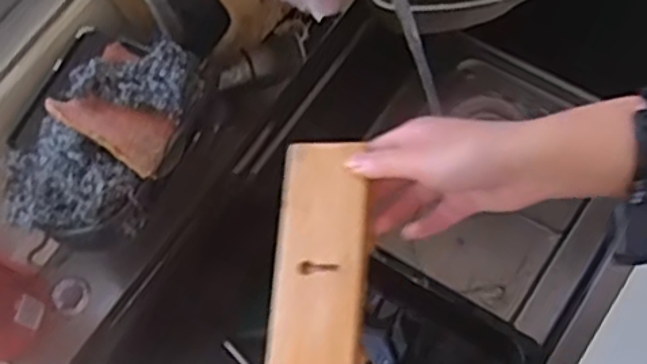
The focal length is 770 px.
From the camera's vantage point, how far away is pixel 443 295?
27.17 inches

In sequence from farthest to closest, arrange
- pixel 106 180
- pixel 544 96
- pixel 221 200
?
pixel 544 96 > pixel 221 200 > pixel 106 180

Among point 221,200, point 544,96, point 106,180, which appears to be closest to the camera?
point 106,180

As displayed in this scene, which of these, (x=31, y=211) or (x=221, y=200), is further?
(x=221, y=200)

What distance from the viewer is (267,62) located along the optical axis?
0.729 m

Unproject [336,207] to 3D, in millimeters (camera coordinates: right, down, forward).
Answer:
(10, 18, 507)

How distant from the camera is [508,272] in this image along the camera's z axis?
2.849 feet

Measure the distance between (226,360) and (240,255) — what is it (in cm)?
10.5

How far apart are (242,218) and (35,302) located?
204 millimetres

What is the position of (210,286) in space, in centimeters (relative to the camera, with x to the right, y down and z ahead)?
(-10.9, 10.4, 76.4)

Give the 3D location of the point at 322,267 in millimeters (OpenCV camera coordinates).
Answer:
(1, 55, 492)

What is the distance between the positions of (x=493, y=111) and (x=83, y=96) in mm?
552

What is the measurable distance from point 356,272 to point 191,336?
0.314 metres

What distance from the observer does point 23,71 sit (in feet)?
2.158

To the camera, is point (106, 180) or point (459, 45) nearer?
point (106, 180)

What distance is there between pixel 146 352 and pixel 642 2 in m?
0.615

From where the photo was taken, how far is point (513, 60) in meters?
0.984

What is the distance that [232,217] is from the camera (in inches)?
30.53

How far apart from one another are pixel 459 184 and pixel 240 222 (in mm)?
347

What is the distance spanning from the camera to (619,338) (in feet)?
1.771

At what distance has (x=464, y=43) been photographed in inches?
39.37

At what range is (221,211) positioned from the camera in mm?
771

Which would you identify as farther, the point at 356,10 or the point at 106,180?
the point at 356,10
